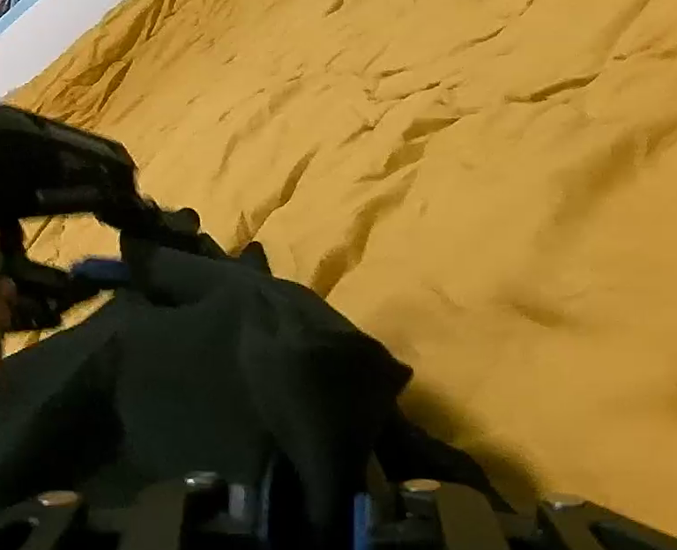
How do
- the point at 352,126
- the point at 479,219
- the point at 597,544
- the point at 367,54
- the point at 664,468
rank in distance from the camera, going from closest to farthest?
1. the point at 597,544
2. the point at 664,468
3. the point at 479,219
4. the point at 352,126
5. the point at 367,54

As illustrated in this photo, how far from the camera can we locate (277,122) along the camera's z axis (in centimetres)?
54.6

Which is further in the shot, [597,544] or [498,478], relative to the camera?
[498,478]

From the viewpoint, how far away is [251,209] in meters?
0.422

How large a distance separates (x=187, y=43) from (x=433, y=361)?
4.551 ft

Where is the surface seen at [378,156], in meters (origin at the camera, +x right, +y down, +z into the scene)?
(0.021, -0.063, 0.350)

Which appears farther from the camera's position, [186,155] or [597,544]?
[186,155]

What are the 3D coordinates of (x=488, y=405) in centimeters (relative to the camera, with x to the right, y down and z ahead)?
(4.0, 3.4, 17.0)

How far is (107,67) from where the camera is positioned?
1.480 meters

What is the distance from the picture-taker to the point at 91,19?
5.603 feet

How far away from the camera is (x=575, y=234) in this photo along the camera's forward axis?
0.191m

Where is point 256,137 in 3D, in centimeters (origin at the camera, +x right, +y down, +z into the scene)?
(-6.9, -11.7, 55.1)

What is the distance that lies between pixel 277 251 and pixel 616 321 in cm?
22.4

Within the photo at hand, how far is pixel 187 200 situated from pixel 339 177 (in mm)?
214

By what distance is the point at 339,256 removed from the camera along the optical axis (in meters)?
0.303

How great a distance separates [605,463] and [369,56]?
17.88 inches

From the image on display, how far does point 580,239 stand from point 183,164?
517mm

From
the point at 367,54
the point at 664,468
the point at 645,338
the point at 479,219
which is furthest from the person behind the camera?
the point at 367,54

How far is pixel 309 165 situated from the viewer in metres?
0.413

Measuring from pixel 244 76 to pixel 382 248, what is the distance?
2.058 feet

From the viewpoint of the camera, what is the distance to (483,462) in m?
0.159

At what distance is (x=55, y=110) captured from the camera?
145.1 cm

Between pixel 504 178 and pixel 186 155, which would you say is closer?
pixel 504 178
